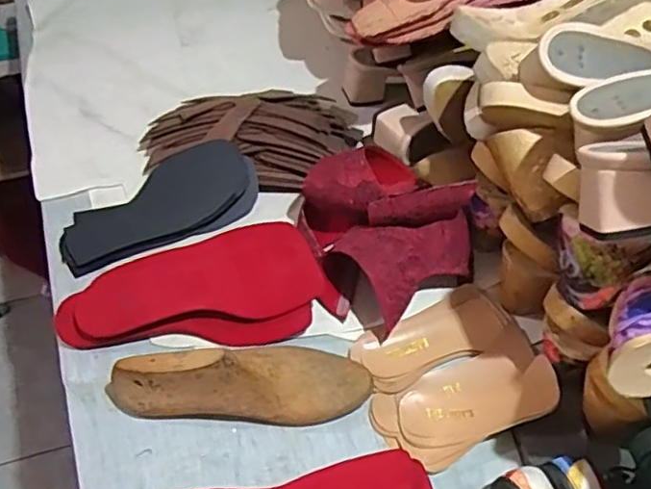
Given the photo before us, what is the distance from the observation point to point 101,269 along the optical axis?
671 millimetres

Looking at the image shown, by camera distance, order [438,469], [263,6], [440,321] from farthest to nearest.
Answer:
[263,6] → [440,321] → [438,469]

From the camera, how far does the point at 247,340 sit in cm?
62.9

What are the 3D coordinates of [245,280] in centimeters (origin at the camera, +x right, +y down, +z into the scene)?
(-8.2, 3.8, 63.7)

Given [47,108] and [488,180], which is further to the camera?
[47,108]

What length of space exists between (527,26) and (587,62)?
0.548 ft

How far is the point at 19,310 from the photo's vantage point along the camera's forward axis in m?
1.530

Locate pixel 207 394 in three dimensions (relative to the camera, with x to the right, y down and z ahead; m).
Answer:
(-0.107, 0.135, 0.556)

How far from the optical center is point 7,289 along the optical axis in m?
1.564

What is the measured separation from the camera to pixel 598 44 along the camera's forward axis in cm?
54.9

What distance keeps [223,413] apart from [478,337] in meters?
0.272

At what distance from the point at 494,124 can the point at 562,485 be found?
333mm

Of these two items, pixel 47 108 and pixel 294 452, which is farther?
pixel 47 108

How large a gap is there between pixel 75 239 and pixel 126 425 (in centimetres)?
22.5

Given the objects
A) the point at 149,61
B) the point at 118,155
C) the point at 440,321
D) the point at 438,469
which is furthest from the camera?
the point at 149,61

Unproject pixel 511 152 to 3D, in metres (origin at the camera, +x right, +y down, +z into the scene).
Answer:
(0.172, -0.084, 0.584)

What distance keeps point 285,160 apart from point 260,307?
8.15 inches

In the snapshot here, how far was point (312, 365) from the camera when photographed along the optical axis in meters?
0.596

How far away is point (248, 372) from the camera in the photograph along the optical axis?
54.8 centimetres

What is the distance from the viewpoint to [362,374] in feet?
1.947

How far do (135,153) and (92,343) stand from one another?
28.1cm

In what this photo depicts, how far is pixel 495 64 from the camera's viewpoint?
0.596 metres

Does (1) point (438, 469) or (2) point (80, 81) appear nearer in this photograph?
(1) point (438, 469)
